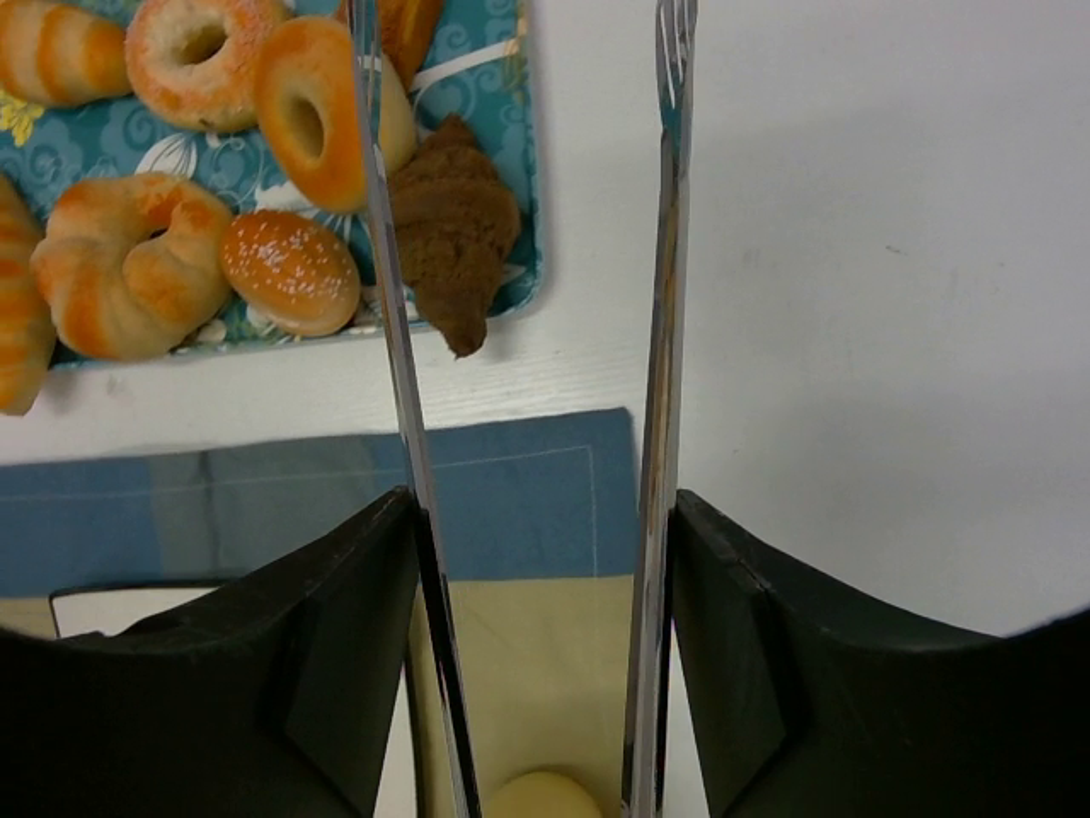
gripper opening for the bread at (x=285, y=263) ... 73 mm
the teal tray distance from lens ... 351 mm
viewer distance to the bread at (x=285, y=263) ... 322 mm
Distance (the teal tray at (x=474, y=75), the bread at (x=285, y=263)) ... 140 mm
